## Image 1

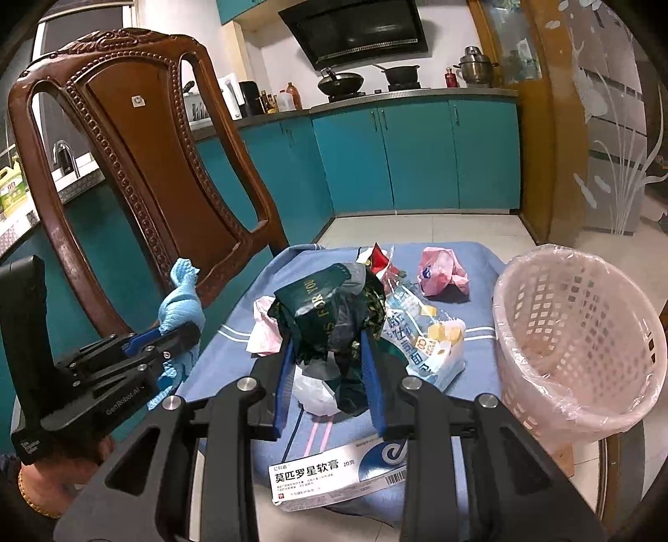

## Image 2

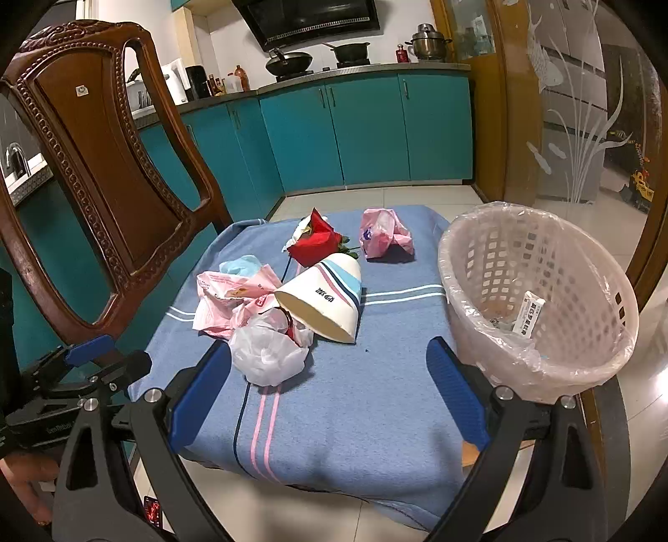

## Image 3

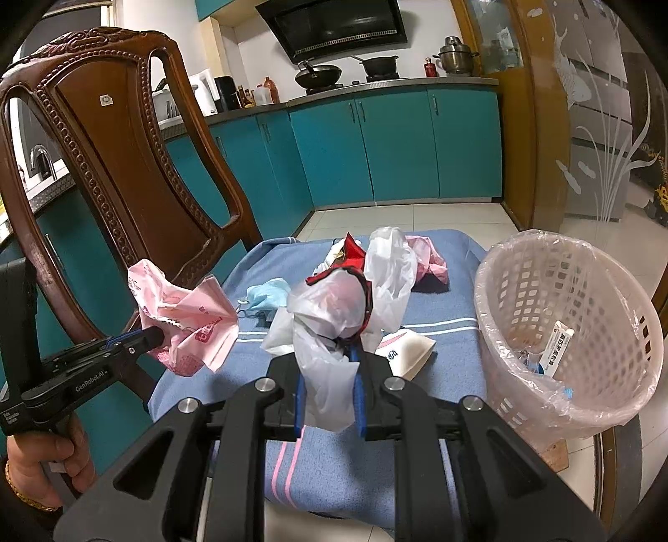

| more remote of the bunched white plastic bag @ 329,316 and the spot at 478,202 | spot at 478,202 |
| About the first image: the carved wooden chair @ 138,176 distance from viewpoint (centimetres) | 26.9 |
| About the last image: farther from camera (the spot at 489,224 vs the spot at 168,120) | spot at 489,224 |
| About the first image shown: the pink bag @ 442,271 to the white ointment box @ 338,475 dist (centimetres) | 26.3 |
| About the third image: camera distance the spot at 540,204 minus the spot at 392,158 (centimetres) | -55.5 |
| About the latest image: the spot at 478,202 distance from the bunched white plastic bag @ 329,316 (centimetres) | 163.5 |
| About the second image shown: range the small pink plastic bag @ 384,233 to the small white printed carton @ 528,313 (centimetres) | 27.8 |
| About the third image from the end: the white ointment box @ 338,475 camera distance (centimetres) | 16.1 |
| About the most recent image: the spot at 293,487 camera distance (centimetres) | 16.3 |
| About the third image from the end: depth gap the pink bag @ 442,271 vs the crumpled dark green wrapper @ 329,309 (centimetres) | 20.0 |
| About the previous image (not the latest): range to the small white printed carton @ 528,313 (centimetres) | 32.1 |
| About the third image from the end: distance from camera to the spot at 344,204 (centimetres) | 167.8 |
